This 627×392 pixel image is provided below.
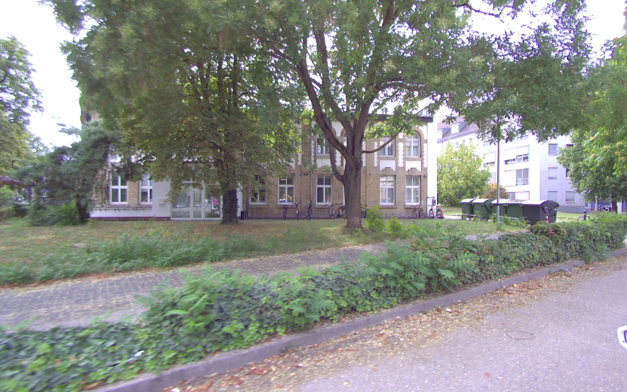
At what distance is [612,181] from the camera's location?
2690cm

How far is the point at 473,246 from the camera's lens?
5.26 metres

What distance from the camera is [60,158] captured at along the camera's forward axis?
17379 mm

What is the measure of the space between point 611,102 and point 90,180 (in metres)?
19.5

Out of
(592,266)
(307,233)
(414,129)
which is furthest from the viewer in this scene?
(414,129)

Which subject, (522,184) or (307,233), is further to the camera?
(522,184)

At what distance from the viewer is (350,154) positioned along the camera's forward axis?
469 inches

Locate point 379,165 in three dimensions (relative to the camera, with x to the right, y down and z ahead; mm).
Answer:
(5154, -2334, 25613)

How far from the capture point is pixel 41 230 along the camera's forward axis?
42.2 feet

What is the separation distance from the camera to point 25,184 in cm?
1594

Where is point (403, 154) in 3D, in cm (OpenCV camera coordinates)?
(709, -313, 2580)

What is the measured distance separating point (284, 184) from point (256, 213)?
9.78 feet

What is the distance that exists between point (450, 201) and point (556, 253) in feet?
120

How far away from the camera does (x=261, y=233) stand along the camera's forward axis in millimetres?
10789

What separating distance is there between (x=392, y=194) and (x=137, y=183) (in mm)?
19015

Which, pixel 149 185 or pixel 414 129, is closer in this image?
pixel 149 185

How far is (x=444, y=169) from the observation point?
43.5m

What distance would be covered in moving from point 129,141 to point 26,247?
9985 millimetres

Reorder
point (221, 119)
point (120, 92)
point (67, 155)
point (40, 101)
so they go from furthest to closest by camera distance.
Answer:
point (40, 101) > point (67, 155) > point (221, 119) > point (120, 92)

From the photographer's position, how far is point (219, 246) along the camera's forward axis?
7379 millimetres

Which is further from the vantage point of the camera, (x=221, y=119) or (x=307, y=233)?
(x=221, y=119)

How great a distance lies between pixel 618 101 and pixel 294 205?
1913 centimetres

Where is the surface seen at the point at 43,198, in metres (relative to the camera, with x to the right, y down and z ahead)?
(-14.57, 0.12, 17.81)
